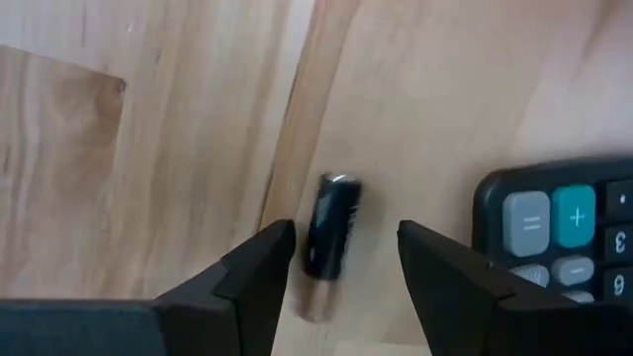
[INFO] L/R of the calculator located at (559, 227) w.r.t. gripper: Right.
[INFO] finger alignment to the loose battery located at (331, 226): Left: 6 millimetres, up: 7 millimetres.
